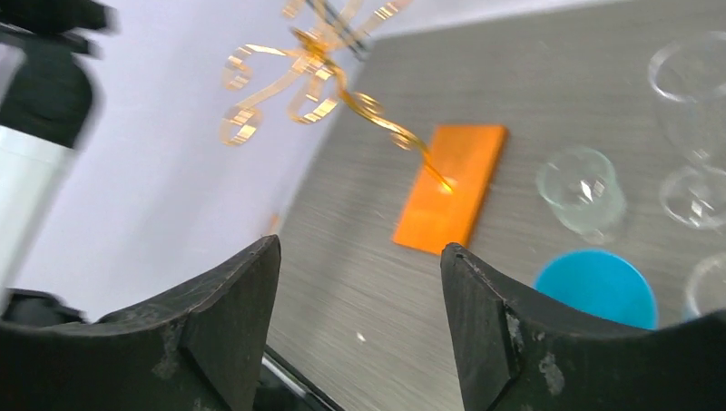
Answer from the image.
From the camera, how far is point (350, 373) (mm)?
Answer:
585 mm
How far does point (616, 297) lie from the point of view of this shot (mm)?
Answer:
325 mm
what's the real distance point (279, 59) to point (622, 165)
I need it in mm.
Answer:
694 mm
Report the point-to-point distance between point (63, 263) and point (48, 274). I need it in mm.
Answer:
26 mm
Point (23, 132) is how far from the camera (mm)?
Answer:
303 mm
does point (622, 165) sit further than 800 mm away from the lens
Answer:
No
What's the camera depth reading for point (63, 263) (mm)?
Answer:
654 mm
Point (48, 274) — depth (mm)?
Answer:
642 mm
